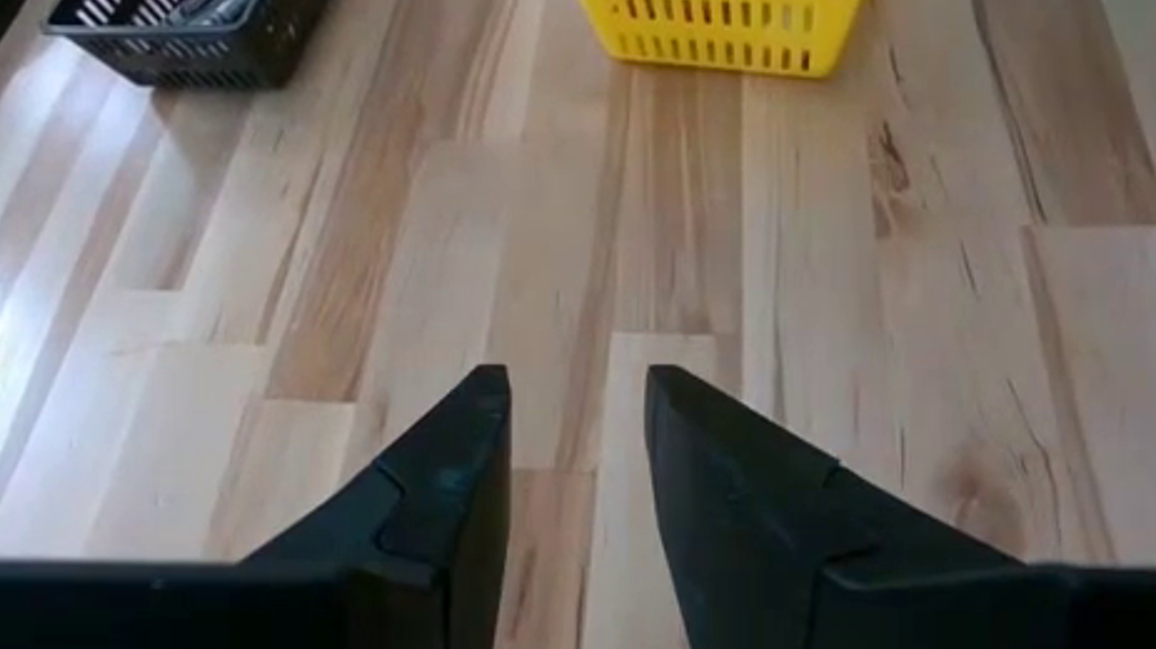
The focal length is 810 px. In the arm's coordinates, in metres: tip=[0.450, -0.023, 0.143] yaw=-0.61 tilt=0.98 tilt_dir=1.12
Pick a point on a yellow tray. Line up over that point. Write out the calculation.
Yellow tray: pixel (685, 21)
Where the gripper would land: (676, 628)
Offset right in the image ≈ 0.030 m
Offset up in the image ≈ 0.202 m
Image right, in the arm's axes = (cos(yaw), sin(yaw)) = (cos(-0.61), sin(-0.61)) = (0.820, -0.573)
Image up, in the arm's axes = (-sin(yaw), cos(yaw)) = (0.573, 0.820)
Move = offset right × image right + offset up × image up = 0.030 × (0.820, -0.573) + 0.202 × (0.573, 0.820) = (0.140, 0.148) m
Target = tip + move = (0.450, -0.023) + (0.140, 0.148) = (0.590, 0.125) m
Distance to move = √(0.140² + 0.148²) = 0.204 m
Lined up before the move (within 0.02 m)? 0.204 ≥ 0.02, so no
